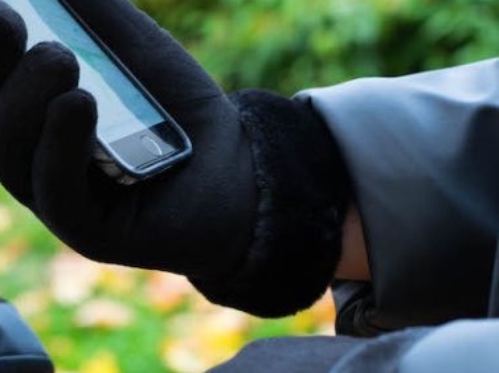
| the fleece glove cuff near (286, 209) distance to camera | 70 centimetres |
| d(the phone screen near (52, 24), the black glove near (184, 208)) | 9 centimetres |
